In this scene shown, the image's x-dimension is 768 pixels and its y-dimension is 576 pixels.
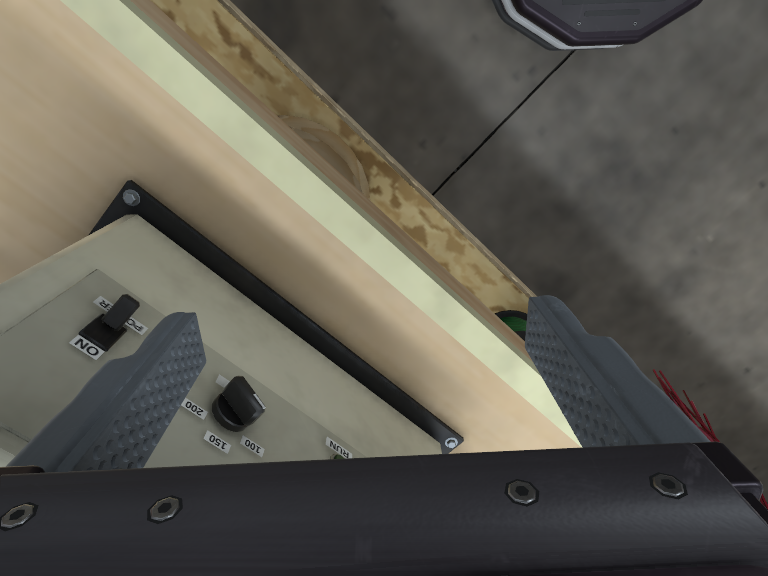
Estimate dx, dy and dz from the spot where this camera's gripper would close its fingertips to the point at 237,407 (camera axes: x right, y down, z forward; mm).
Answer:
(-106, 77, 202)

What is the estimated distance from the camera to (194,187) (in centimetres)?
49.1

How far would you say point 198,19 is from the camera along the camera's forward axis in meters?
1.010

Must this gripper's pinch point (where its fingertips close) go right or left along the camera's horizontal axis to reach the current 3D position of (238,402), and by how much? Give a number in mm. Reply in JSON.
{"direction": "left", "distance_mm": 105}

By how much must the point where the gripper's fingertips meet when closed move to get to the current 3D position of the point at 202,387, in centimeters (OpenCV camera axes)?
(-13.7, 6.4, 21.3)

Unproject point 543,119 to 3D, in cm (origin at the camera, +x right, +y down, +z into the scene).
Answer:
(43.8, -46.2, 130.4)

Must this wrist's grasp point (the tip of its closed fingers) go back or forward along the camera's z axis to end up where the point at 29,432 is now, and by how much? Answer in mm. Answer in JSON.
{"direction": "forward", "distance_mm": 96}

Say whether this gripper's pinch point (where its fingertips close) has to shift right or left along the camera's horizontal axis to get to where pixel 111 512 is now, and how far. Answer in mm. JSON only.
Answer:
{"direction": "left", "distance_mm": 32}

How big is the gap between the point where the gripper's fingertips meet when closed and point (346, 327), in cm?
40.0

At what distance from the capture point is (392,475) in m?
0.071

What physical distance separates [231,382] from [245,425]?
0.035m

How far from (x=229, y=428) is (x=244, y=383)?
0.114 feet

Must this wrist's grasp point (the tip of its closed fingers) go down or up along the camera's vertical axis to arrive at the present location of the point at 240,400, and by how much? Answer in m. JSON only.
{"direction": "down", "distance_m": 0.072}

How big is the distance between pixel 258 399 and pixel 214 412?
1.32 inches

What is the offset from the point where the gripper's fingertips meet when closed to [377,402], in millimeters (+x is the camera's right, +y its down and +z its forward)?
(-1, 123, 406)

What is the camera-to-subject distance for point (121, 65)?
0.444 meters

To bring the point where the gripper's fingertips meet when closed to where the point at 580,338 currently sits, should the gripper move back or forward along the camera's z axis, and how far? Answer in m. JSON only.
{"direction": "back", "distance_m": 0.033}

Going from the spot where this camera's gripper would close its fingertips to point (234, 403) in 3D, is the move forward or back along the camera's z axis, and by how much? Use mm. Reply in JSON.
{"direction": "forward", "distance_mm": 202}

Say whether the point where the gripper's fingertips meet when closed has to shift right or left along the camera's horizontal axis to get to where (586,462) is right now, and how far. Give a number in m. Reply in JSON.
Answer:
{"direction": "right", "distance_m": 0.037}

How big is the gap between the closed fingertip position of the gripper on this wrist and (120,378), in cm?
7.4
